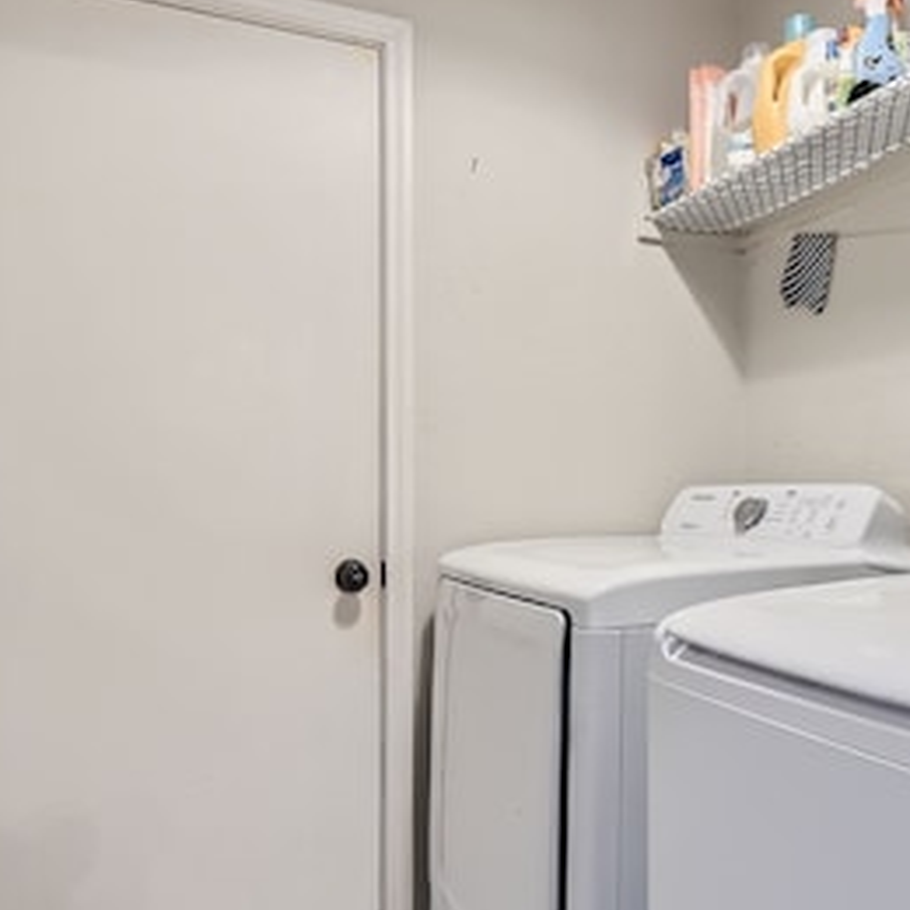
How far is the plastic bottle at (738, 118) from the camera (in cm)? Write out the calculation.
Opposite edges: (745, 49), (730, 173)
Physical size ≈ 26.6 cm
Size in the image = √((745 − 730)² + (173 − 49)²) = 125 px
Focal length ≈ 840 px
Distance = focal length × physical size ÷ size in the image = 840 × 26.6 ÷ 125 = 178.8 cm
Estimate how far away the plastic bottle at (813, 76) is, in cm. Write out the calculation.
Opposite edges: (824, 26), (807, 134)
Physical size ≈ 20.4 cm
Size in the image = √((824 − 807)² + (134 − 26)²) = 109 px
Distance = focal length × physical size ÷ size in the image = 840 × 20.4 ÷ 109 = 157.2 cm
